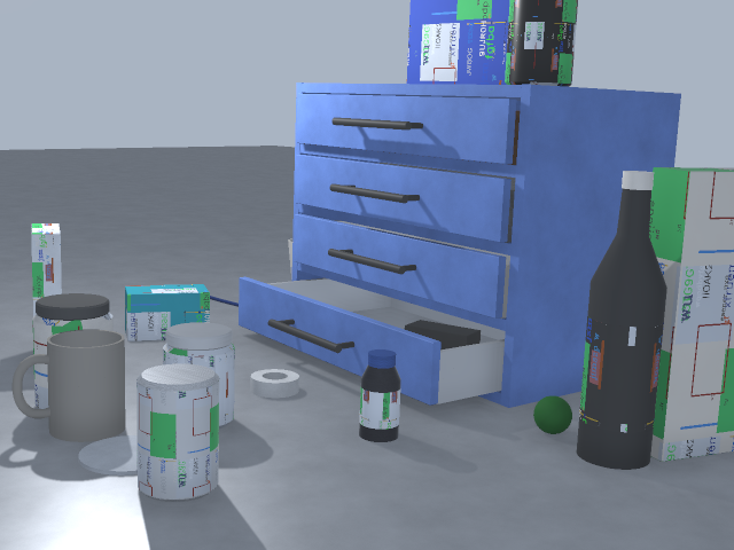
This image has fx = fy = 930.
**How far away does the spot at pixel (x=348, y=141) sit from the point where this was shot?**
1.34 m

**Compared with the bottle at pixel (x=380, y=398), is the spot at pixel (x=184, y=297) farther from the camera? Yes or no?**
yes

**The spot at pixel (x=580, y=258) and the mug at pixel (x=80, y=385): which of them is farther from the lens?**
the spot at pixel (x=580, y=258)

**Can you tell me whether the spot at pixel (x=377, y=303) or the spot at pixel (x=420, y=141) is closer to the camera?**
the spot at pixel (x=420, y=141)

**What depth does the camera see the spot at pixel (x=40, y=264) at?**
1.20 m

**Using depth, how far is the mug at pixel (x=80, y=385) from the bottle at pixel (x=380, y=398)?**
0.31 m

